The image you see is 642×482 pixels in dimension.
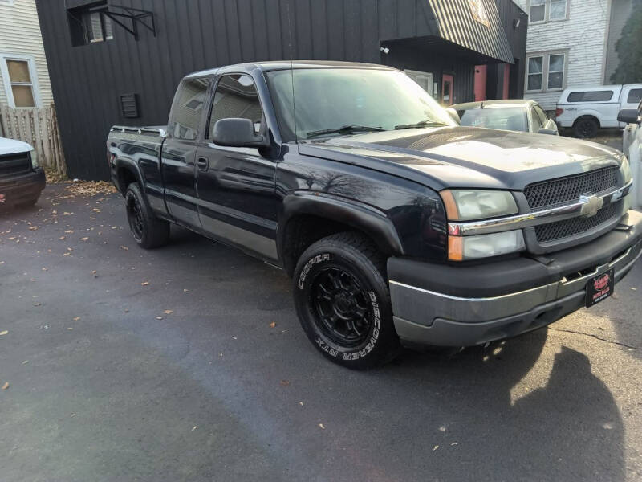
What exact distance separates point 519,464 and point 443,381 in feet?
2.41

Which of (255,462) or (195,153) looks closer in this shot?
(255,462)

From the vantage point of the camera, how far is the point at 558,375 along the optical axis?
2834mm

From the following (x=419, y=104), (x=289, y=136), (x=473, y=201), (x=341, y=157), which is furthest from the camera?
(x=419, y=104)

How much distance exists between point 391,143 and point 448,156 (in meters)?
0.46

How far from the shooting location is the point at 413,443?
92.7 inches

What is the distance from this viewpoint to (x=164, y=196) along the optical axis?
4.89 meters

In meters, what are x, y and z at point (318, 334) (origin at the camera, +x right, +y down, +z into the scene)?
(-0.02, 0.61, 3.13)

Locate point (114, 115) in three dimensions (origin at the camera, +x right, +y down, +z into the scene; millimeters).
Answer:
(-4939, -3001, 11516)

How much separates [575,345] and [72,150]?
12.6 m

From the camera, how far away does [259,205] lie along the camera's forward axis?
11.3 ft

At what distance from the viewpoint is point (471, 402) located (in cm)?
264

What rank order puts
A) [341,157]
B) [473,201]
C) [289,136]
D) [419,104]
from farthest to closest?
[419,104]
[289,136]
[341,157]
[473,201]

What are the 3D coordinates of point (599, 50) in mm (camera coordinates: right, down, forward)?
(10987, -7509, 18984)

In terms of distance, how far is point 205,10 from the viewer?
375 inches

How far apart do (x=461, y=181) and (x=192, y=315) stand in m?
2.58

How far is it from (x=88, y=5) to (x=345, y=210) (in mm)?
11402

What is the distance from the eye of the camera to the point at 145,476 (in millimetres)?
2193

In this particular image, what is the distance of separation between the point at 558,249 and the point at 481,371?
0.95 m

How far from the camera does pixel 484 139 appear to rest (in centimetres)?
307

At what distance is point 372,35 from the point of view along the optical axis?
7.84 meters

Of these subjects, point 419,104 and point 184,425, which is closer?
point 184,425

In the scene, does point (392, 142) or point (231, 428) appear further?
point (392, 142)
